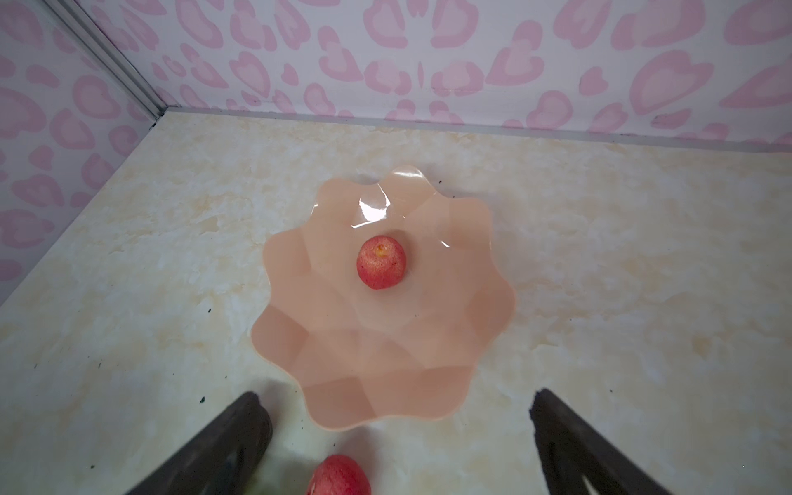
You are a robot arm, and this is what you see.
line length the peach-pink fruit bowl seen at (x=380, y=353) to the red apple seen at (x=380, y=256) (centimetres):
9
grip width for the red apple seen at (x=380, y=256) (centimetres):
5
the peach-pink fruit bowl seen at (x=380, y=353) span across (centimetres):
24
